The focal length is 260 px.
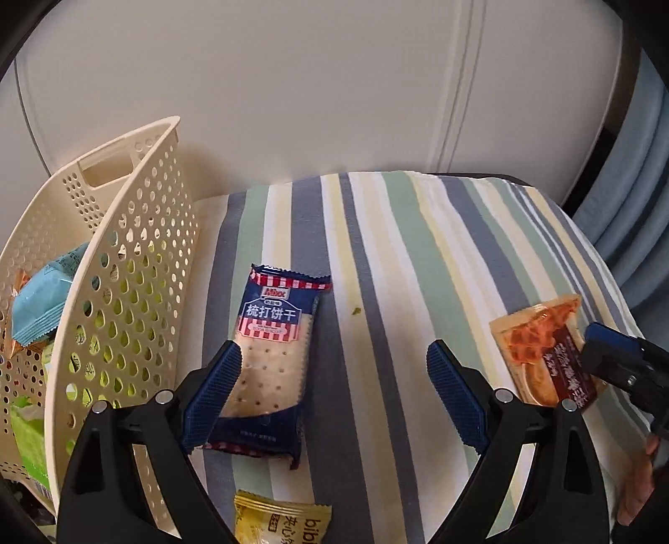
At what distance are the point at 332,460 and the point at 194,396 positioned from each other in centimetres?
9.2

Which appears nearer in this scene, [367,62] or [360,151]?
[367,62]

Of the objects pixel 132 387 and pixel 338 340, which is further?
pixel 338 340

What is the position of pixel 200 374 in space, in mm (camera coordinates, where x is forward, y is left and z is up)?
(80, 48, -37)

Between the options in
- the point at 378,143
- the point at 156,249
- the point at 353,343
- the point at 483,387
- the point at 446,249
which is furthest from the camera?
the point at 378,143

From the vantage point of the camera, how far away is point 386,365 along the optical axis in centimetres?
15.1

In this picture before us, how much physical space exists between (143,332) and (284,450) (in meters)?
0.094

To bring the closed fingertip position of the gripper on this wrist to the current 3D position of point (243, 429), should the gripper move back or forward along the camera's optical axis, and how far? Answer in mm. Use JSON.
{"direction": "back", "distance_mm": 21}

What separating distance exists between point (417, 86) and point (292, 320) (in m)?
0.234

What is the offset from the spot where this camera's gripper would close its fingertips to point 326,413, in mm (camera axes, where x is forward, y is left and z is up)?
(4, 3, -45)

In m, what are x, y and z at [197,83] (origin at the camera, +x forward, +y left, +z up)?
(0.141, 0.106, 0.151)

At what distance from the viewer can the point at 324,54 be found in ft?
0.498

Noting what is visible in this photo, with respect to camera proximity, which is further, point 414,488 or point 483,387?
point 414,488

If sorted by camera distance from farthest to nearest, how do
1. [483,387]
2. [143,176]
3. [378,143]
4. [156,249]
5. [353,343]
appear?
[378,143] → [353,343] → [156,249] → [143,176] → [483,387]

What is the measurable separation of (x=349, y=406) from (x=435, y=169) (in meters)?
0.275

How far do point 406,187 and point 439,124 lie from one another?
8.7 cm

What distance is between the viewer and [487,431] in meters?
0.055

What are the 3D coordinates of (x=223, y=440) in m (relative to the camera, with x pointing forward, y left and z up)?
(0.105, 0.056, -0.086)

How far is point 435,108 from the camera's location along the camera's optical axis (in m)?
0.211

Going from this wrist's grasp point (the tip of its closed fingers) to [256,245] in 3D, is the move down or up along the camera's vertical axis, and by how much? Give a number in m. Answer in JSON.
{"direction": "up", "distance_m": 0.058}

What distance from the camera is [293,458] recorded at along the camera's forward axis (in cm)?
11.2

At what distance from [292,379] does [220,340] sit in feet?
0.201

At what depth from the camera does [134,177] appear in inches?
3.58

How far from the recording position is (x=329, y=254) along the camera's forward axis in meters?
0.200

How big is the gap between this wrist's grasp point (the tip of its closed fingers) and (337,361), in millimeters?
29

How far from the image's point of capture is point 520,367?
134 mm

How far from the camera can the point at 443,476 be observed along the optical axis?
0.352 feet
